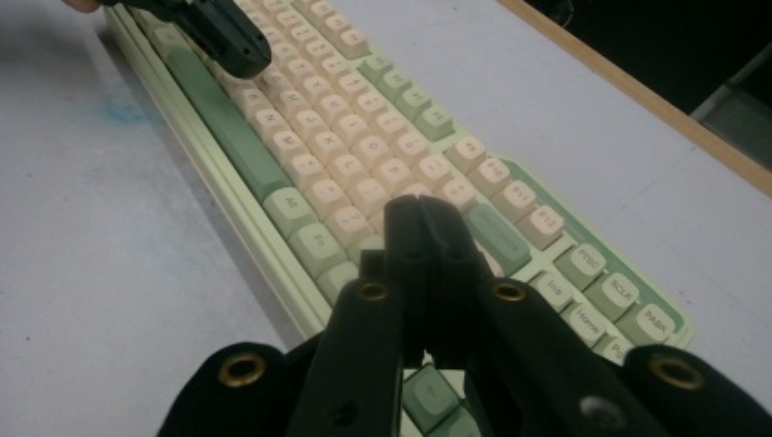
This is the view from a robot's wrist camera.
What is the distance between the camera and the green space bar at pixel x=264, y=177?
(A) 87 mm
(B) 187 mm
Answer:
B
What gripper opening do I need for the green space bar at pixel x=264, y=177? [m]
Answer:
0.016 m
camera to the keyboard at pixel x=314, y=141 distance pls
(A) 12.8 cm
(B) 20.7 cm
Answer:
B
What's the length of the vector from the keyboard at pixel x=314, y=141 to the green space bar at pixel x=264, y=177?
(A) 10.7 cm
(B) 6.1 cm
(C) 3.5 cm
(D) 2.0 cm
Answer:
C
